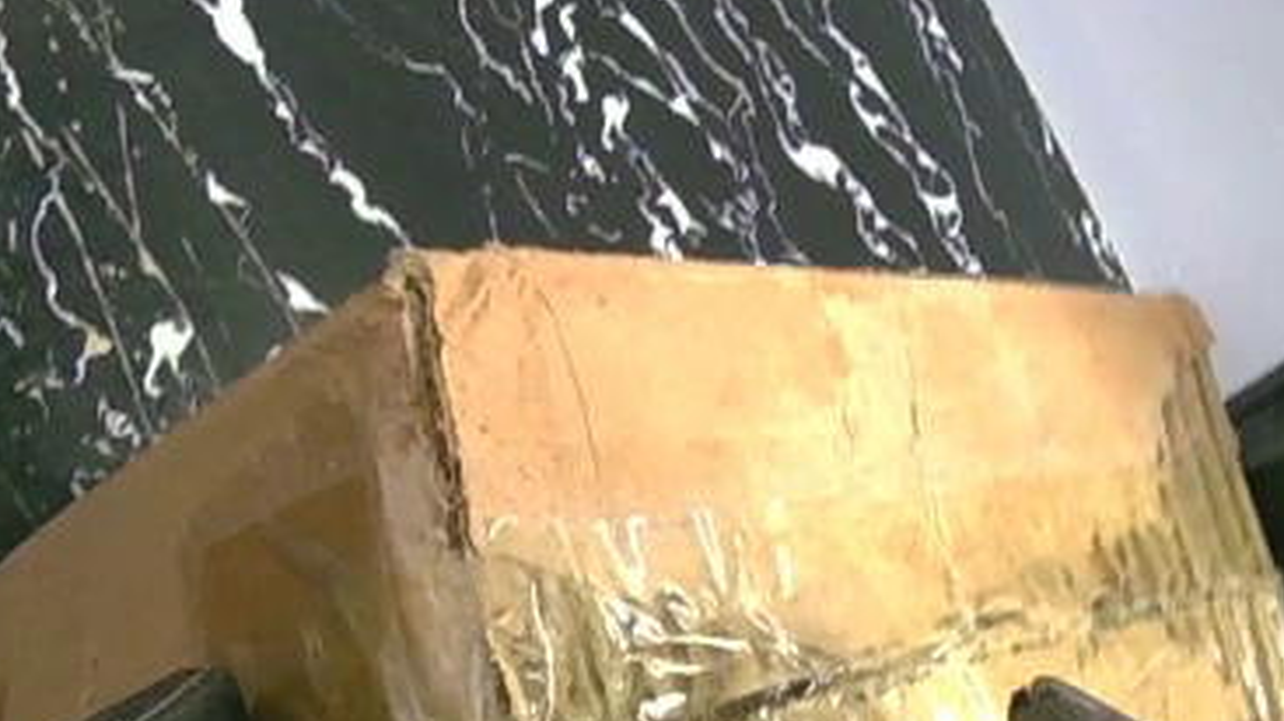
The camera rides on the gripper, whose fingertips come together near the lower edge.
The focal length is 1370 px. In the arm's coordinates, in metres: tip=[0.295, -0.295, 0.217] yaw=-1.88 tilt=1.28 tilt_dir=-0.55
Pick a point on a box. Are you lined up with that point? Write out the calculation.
Box: pixel (624, 589)
Where the gripper would land if lowered straight down: (617, 707)
Offset right in the picture ≈ -0.009 m
Offset up in the picture ≈ 0.009 m
Picture right, in the arm's axes = (cos(yaw), sin(yaw)) = (cos(-1.88), sin(-1.88)) = (-0.304, -0.953)
Picture up, in the arm's axes = (-sin(yaw), cos(yaw)) = (0.953, -0.304)
Move = offset right · picture right + offset up · picture up = -0.009 · (-0.304, -0.953) + 0.009 · (0.953, -0.304) = (0.011, 0.006) m
New position = tip + move = (0.295, -0.295) + (0.011, 0.006) = (0.306, -0.289) m
Length of the move = √(0.011² + 0.006²) = 0.013 m
Lined up (within 0.02 m)? 0.013 < 0.02, so yes
